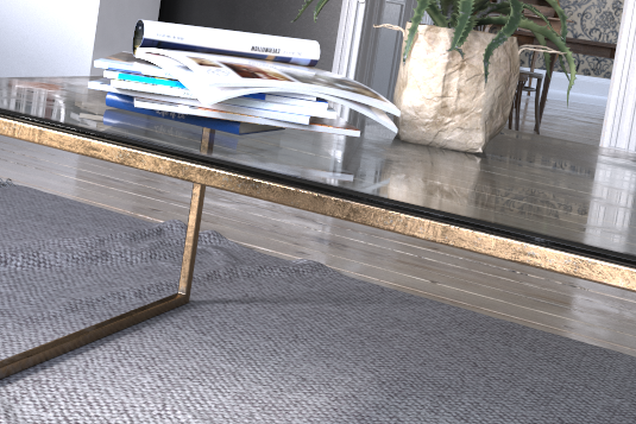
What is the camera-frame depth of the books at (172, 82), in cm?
161.6
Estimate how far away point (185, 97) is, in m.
1.599
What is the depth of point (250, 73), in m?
1.530
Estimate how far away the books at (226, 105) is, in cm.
159.8
